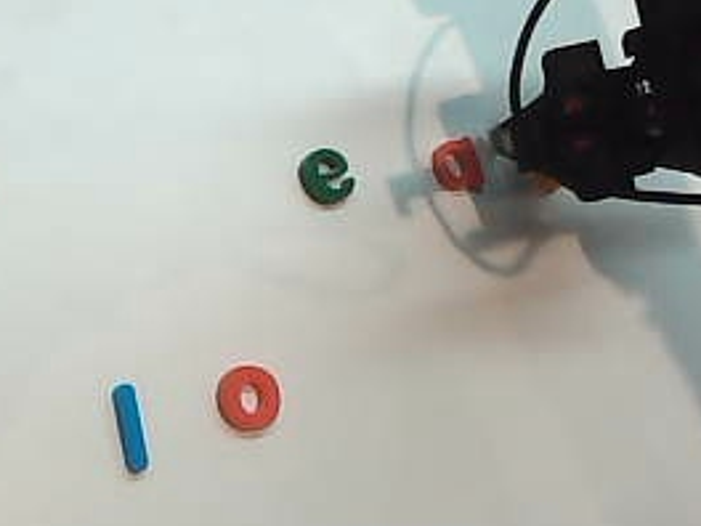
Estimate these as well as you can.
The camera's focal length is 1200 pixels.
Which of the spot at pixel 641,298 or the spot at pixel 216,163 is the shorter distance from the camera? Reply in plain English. The spot at pixel 216,163, I think.
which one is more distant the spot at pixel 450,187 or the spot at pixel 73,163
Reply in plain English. Farther: the spot at pixel 450,187
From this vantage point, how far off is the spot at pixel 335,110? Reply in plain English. It's about 525 millimeters away.
